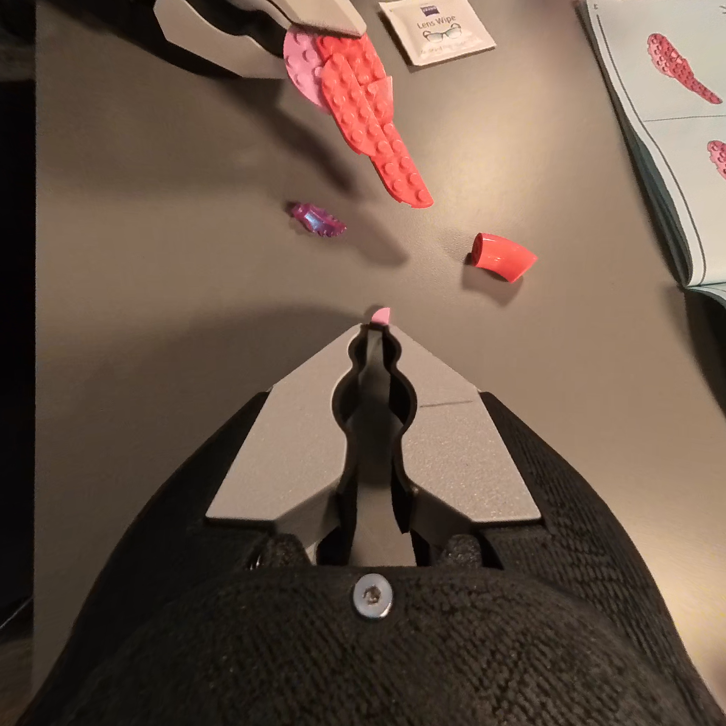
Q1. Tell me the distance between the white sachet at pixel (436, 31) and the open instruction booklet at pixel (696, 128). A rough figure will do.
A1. 16 cm

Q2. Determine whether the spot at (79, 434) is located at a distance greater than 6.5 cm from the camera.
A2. yes

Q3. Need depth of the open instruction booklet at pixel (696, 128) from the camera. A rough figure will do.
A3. 18 cm

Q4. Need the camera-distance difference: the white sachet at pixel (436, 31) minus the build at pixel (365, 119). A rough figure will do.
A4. 5 cm

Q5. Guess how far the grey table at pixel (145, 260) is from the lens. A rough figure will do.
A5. 16 cm

